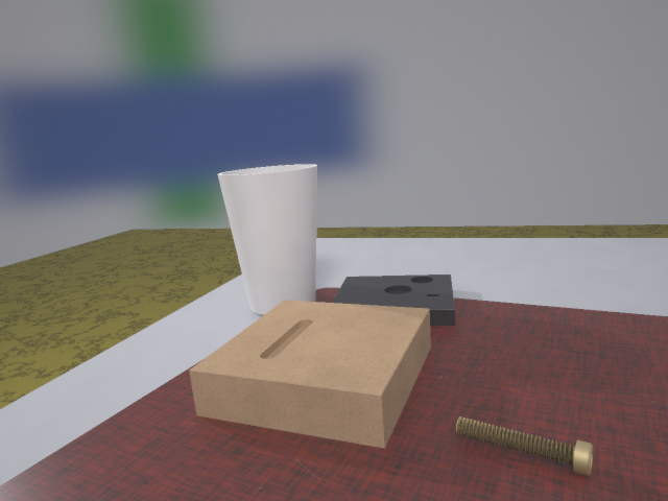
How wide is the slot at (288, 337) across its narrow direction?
around 10 millimeters
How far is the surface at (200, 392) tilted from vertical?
around 0 deg
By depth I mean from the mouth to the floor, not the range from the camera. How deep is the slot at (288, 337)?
around 4 millimeters
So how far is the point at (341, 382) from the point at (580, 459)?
around 100 millimeters
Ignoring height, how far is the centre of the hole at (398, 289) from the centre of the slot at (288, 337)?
around 135 millimeters
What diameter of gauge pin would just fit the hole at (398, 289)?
around 22 millimeters
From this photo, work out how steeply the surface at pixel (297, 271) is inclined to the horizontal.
around 84 deg
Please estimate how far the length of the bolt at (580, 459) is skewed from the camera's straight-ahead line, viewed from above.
around 55 deg
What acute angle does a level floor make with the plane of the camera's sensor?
around 76 deg
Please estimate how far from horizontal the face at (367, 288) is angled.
around 0 deg
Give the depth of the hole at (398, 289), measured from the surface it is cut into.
around 4 millimeters
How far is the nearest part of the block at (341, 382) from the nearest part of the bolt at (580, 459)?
around 29 millimeters
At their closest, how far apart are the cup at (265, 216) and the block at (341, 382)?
around 39 millimeters
